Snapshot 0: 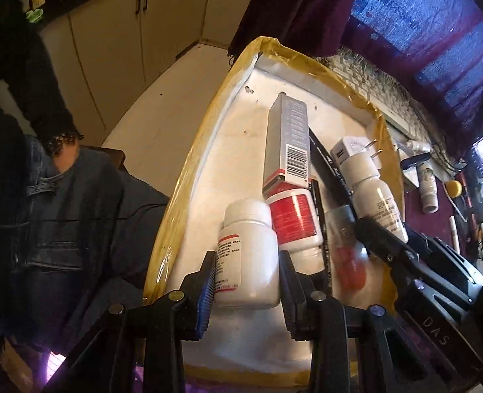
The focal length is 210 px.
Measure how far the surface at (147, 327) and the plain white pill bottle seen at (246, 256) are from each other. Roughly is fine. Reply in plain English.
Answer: Straight line: 57 mm.
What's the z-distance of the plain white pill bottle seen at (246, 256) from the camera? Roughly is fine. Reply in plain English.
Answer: It's 96 mm away.
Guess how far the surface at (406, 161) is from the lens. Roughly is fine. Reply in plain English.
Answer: It's about 195 mm away.
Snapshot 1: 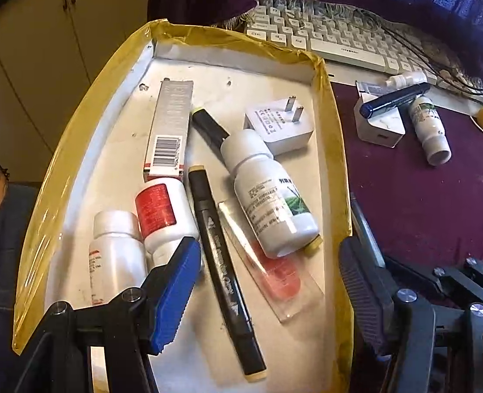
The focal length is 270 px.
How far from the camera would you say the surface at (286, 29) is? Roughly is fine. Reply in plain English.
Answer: Roughly 271 mm.
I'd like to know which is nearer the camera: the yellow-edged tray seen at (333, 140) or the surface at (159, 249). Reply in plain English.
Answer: Should be the surface at (159, 249).
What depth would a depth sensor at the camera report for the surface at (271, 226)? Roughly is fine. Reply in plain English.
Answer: Roughly 141 mm from the viewpoint.
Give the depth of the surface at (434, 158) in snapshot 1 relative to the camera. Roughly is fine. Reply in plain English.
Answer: Approximately 225 mm.
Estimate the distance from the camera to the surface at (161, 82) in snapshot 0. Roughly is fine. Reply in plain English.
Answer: Approximately 1102 mm.
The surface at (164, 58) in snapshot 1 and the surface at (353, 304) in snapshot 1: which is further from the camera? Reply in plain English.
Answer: That would be the surface at (164, 58) in snapshot 1.
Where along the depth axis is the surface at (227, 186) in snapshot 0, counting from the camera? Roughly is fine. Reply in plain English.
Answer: Maybe 153 mm.
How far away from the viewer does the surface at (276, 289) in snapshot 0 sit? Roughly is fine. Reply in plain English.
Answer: Roughly 91 mm.
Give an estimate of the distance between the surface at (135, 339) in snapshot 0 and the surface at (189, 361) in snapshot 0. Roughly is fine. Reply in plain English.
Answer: Looks like 67 mm.
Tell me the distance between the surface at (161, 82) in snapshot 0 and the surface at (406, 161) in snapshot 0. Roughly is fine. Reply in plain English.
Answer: Looks like 1353 mm.
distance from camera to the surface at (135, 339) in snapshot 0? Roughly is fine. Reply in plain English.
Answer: 59 mm.
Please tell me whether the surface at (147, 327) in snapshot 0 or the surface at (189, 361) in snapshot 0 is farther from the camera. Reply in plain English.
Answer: The more distant is the surface at (189, 361) in snapshot 0.
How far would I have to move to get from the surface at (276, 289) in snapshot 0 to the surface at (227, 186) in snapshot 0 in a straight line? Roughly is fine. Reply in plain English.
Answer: Approximately 85 mm.
